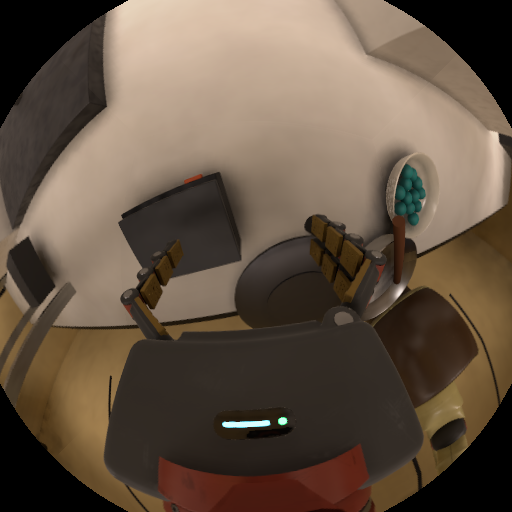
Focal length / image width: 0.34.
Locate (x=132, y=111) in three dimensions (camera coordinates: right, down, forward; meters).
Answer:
(-0.200, -0.233, 0.155)

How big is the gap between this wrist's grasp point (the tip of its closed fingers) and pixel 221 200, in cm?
6.5

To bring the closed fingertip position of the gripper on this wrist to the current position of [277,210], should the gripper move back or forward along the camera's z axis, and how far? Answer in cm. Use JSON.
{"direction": "forward", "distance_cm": 10.3}

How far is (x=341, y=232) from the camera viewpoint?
0.388ft

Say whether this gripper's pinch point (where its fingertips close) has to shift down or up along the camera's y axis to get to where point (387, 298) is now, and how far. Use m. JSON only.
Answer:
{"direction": "down", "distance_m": 0.138}

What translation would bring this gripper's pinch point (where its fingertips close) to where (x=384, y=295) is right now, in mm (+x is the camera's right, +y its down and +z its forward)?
(382, 130, 225)

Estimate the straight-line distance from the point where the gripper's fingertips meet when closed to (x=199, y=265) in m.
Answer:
0.104

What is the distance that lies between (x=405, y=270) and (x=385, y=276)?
0.236 feet

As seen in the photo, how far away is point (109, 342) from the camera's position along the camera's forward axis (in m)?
1.282

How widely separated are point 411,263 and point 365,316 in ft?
0.628

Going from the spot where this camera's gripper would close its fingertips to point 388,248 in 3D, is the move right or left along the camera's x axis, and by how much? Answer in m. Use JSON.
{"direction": "right", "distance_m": 0.318}

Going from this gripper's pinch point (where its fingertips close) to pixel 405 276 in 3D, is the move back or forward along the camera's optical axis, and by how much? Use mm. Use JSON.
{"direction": "forward", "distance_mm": 180}

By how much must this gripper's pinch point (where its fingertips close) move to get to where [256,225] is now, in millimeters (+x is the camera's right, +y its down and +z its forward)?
(11, -35, 114)

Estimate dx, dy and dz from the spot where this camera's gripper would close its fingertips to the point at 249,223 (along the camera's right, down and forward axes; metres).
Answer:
(-0.001, -0.038, 0.111)

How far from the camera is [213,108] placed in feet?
0.589

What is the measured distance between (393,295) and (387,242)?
0.225m

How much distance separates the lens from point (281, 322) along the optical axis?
0.386 m

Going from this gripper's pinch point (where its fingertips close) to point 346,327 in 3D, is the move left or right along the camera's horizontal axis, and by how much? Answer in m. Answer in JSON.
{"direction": "right", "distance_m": 0.040}

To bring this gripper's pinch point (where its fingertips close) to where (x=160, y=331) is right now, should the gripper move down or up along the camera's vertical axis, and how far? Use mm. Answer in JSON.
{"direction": "down", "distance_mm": 52}

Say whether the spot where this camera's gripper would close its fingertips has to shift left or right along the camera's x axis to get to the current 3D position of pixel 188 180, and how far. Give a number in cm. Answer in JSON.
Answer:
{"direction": "left", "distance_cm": 7.5}
